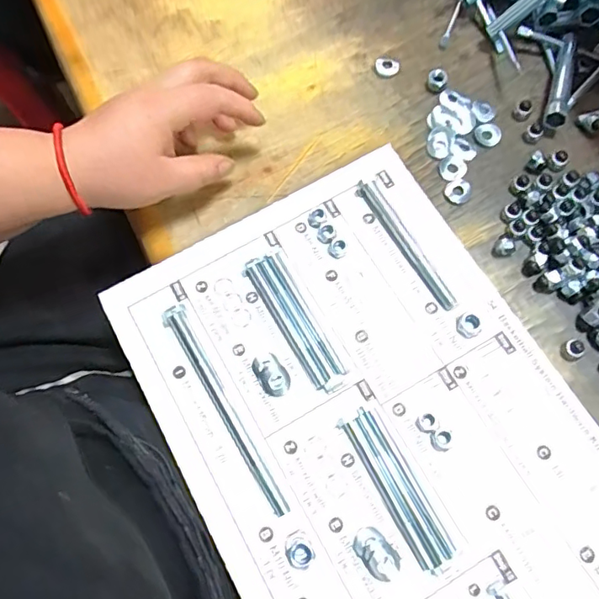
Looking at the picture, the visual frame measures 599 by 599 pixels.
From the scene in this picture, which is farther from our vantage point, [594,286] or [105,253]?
[105,253]

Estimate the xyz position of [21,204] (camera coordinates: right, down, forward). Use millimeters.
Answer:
(-176, -60, 339)

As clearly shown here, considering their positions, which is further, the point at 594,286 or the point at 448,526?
the point at 594,286

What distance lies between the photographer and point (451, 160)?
0.41m

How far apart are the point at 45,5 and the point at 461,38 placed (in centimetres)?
37.1

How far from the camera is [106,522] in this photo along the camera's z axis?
0.23m

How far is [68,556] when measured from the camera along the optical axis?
0.20 m

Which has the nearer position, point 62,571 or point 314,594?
point 62,571

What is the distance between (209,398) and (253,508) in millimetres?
74

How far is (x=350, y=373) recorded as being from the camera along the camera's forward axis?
0.36m

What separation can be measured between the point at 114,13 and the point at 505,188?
0.37 metres

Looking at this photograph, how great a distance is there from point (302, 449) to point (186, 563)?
0.09 meters

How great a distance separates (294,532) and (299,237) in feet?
0.65

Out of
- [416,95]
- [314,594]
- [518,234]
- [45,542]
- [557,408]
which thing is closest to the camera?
[45,542]

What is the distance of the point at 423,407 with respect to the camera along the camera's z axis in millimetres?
347

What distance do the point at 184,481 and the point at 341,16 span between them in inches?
15.60

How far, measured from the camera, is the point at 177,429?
0.35 metres

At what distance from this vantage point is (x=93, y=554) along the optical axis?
0.699ft

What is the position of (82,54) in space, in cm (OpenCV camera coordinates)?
(-18.6, -21.0, 45.9)

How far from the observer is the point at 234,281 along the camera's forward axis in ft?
1.25

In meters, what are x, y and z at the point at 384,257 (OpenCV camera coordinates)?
(0.061, -0.030, 0.383)

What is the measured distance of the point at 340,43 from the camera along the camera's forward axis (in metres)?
0.45

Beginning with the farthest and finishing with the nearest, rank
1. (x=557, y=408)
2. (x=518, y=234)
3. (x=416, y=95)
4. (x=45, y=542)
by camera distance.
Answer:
1. (x=416, y=95)
2. (x=518, y=234)
3. (x=557, y=408)
4. (x=45, y=542)
